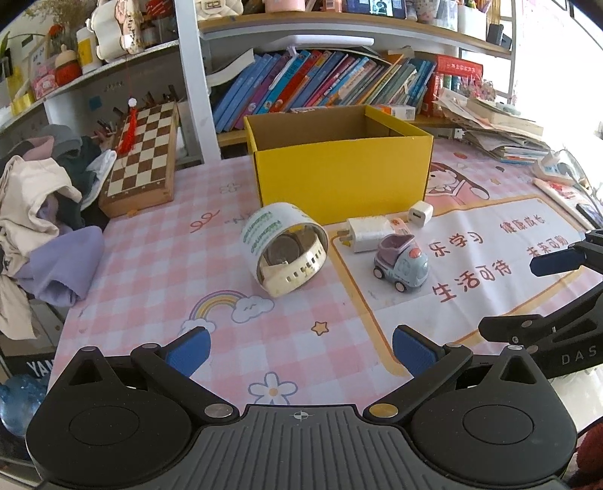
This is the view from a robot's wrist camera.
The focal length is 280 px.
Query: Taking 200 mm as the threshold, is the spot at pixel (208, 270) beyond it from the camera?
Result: yes
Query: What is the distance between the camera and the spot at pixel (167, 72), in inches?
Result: approximately 25.0 in
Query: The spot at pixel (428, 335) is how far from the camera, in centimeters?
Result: approximately 24.2 cm
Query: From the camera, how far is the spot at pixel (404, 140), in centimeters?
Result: approximately 31.8 cm
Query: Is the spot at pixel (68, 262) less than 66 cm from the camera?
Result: yes
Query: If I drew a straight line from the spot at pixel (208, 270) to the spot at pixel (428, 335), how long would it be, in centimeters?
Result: approximately 25.6 cm
